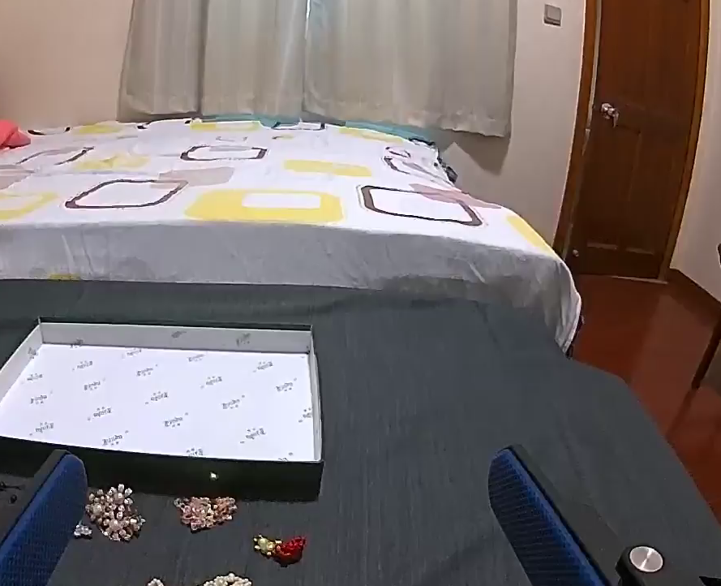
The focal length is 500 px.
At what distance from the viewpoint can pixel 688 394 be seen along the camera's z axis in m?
1.50

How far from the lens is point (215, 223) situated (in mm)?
729

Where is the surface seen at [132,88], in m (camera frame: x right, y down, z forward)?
(-0.960, -0.913, 1.874)

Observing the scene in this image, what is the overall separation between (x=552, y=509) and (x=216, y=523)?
12.17 inches

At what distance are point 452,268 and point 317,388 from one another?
0.38m

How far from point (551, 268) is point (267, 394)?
1.719 ft

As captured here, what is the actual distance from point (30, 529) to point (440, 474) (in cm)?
38.0

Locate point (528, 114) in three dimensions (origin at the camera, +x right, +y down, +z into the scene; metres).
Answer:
(0.787, -0.809, 2.092)

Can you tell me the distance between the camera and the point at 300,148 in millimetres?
1433

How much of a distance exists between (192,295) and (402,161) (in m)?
0.97

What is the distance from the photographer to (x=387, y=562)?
1.039 ft

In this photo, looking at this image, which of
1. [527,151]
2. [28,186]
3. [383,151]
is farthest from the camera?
[527,151]

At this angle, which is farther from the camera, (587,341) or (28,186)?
(587,341)

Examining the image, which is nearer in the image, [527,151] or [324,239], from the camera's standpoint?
[324,239]

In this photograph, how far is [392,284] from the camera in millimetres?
759

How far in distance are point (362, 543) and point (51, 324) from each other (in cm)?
42.6

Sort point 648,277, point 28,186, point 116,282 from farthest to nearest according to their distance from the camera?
1. point 648,277
2. point 28,186
3. point 116,282

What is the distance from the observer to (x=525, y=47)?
195.5 centimetres

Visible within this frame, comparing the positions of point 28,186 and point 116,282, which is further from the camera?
point 28,186

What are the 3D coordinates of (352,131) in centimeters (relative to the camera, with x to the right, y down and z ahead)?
(-2.0, -63.8, 190.7)

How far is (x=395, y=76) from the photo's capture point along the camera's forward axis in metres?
1.92

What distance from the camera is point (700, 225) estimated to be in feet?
7.38

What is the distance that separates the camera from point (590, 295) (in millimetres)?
2208
